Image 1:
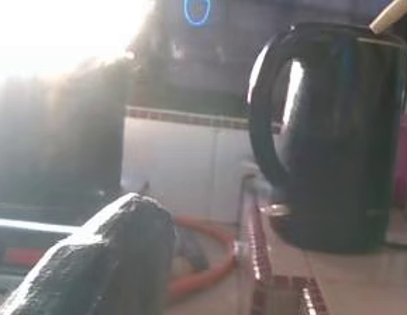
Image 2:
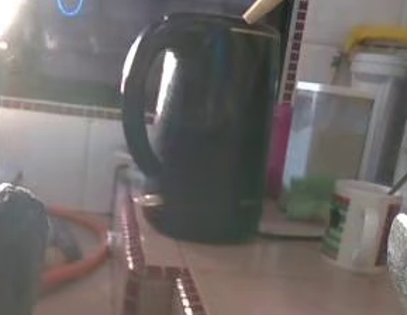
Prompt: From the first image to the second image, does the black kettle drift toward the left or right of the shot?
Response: left

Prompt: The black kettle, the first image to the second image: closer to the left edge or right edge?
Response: left edge

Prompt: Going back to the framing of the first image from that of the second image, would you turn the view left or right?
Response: left

